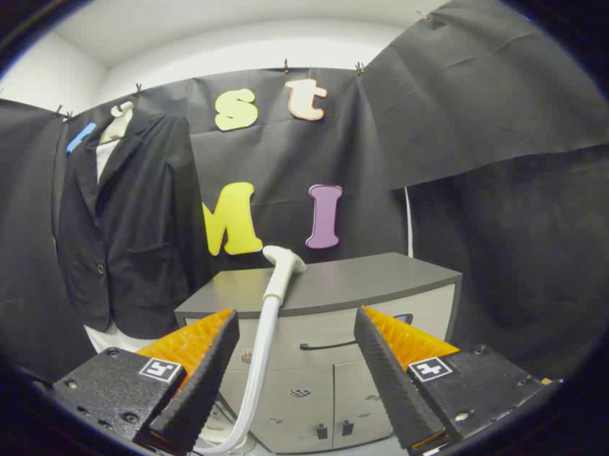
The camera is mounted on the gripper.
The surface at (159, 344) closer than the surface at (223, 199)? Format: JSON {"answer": true}
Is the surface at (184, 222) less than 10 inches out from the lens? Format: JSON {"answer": false}
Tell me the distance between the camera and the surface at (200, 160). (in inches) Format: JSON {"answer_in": 40.3}
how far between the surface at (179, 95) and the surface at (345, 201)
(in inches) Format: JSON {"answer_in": 47.7}
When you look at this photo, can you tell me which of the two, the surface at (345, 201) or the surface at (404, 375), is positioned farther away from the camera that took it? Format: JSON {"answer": "surface at (345, 201)"}
